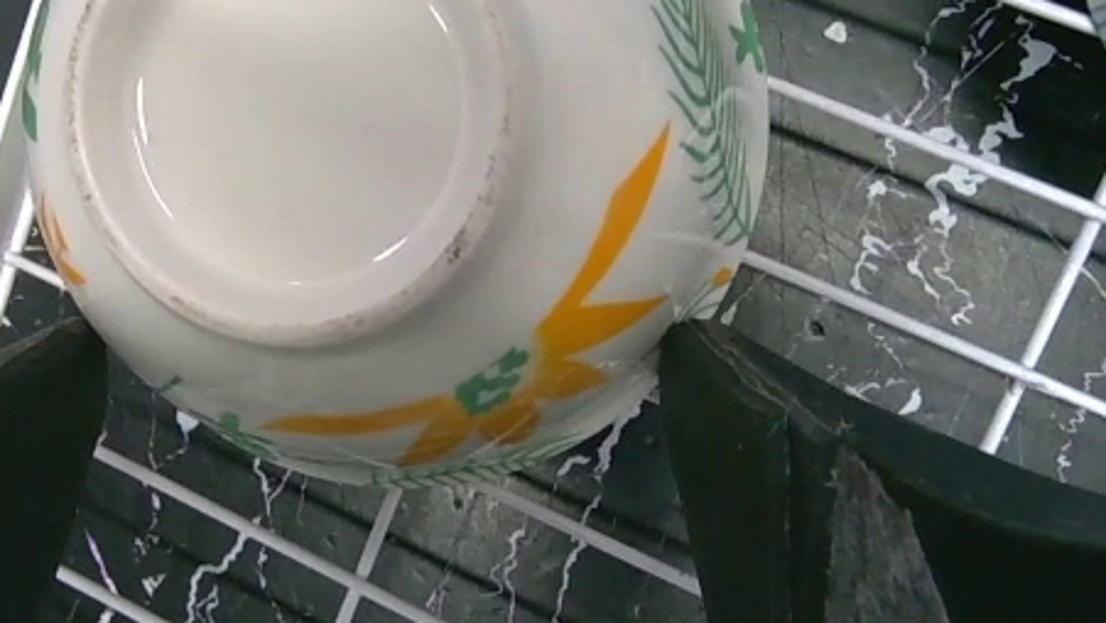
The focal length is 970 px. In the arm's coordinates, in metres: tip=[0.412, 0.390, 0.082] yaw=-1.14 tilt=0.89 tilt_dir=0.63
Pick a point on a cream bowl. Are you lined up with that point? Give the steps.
Cream bowl: pixel (393, 106)
Going straight down, the gripper lands at: (383, 335)
Offset right in the picture ≈ 0.013 m
Offset up in the picture ≈ 0.030 m
Picture right, in the arm's axes = (cos(yaw), sin(yaw)) = (cos(-1.14), sin(-1.14)) = (0.418, -0.909)
Picture up, in the arm's axes = (-sin(yaw), cos(yaw)) = (0.909, 0.418)
Move = offset right × picture right + offset up × picture up = 0.013 × (0.418, -0.909) + 0.030 × (0.909, 0.418) = (0.033, 0.001) m
New position = tip + move = (0.412, 0.390) + (0.033, 0.001) = (0.445, 0.391) m
Distance to move = √(0.033² + 0.001²) = 0.033 m
Lined up (within 0.02 m)? 0.033 ≥ 0.02, so no
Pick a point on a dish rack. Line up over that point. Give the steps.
Dish rack: pixel (960, 229)
Going straight down, the gripper lands at: (383, 335)
Offset right in the picture ≈ 0.100 m
Offset up in the picture ≈ 0.016 m
Picture right, in the arm's axes = (cos(yaw), sin(yaw)) = (cos(-1.14), sin(-1.14)) = (0.418, -0.909)
Picture up, in the arm's axes = (-sin(yaw), cos(yaw)) = (0.909, 0.418)
Move = offset right × picture right + offset up × picture up = 0.100 × (0.418, -0.909) + 0.016 × (0.909, 0.418) = (0.056, -0.084) m
New position = tip + move = (0.412, 0.390) + (0.056, -0.084) = (0.468, 0.306) m
Distance to move = √(0.056² + (-0.084)²) = 0.101 m
Already lined up (within 0.02 m)? 0.101 ≥ 0.02, so no
